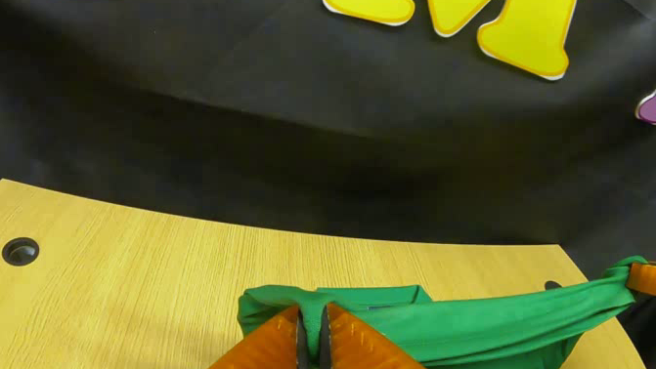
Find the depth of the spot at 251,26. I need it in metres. Around 0.244 m.
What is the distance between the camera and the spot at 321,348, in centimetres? Around 10.7 cm.
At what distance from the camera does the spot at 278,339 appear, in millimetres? Around 111 mm.
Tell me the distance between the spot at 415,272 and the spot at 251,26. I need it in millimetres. Around 393 mm.
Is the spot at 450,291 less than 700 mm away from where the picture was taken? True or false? True.
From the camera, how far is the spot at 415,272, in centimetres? Around 40.9 cm.
